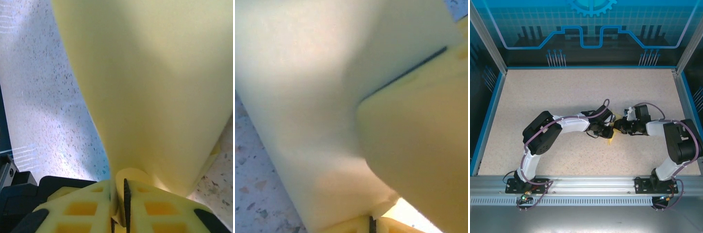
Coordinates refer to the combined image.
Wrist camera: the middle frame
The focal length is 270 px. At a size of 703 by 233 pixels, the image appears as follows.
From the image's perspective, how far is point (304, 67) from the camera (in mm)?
66

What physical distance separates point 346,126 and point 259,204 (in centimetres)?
3.6

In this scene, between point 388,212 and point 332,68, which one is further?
point 388,212

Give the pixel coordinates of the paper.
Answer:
[307, 70]

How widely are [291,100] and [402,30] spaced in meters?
0.032

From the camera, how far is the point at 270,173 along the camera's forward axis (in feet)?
0.261

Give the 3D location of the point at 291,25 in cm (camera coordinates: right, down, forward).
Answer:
(-1.3, -2.1, 6.3)

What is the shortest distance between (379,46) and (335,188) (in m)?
0.041

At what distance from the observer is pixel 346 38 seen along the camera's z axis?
64 mm

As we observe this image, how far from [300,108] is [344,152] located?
0.055 feet

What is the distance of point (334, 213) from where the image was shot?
82 millimetres

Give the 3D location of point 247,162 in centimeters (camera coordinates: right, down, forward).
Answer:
(-2.9, 1.3, 7.7)

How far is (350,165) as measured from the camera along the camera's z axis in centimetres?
7.5

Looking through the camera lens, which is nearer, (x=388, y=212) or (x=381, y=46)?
(x=381, y=46)

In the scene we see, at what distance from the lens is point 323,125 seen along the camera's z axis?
0.071m

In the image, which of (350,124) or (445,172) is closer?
(445,172)

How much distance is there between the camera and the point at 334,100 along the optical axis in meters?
0.069

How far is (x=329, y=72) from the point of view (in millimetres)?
66
